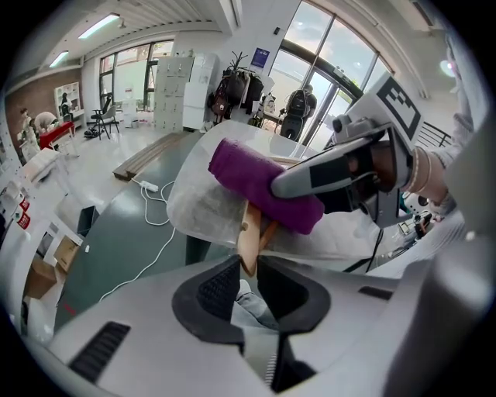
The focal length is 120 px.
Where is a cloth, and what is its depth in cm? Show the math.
Location: (264, 193)
Edge pixels: (253, 204), (281, 165)
Size in pixels = √((281 - 253)² + (204 - 165)²) = 48 px
True size ≈ 5.4 cm
Distance from the camera = focal length · true size / size in pixels = 120 · 5.4 / 48 = 13.5 cm
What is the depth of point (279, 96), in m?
2.430
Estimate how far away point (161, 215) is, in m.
0.810
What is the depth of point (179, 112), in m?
2.146
